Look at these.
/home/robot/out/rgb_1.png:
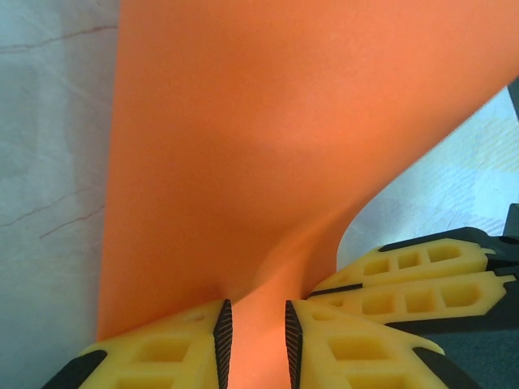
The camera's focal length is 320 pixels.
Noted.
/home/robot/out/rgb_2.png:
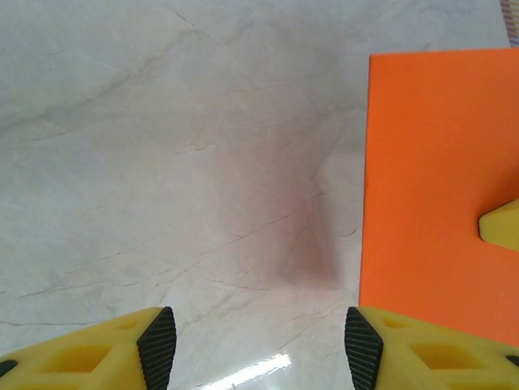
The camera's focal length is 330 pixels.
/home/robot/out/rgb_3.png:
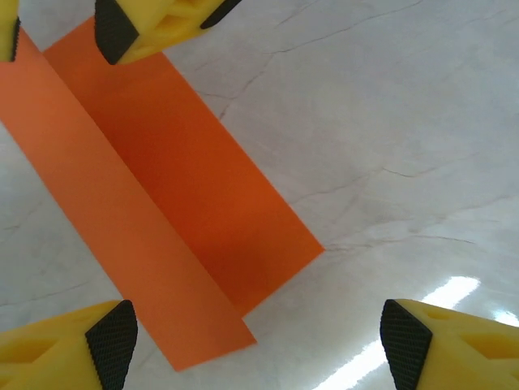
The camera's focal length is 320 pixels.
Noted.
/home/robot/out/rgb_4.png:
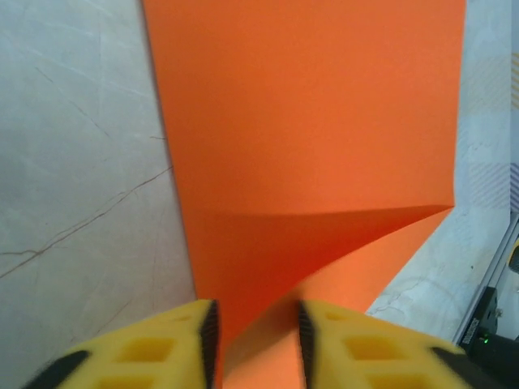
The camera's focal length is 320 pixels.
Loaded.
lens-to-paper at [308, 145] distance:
11 centimetres.
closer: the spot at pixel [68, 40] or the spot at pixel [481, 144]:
The spot at pixel [68, 40].
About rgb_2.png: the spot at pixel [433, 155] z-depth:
20 centimetres.
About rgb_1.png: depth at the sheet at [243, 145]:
8 centimetres.
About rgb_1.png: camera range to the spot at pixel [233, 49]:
8 centimetres.
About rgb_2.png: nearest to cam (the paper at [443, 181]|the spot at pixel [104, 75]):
The paper at [443, 181].
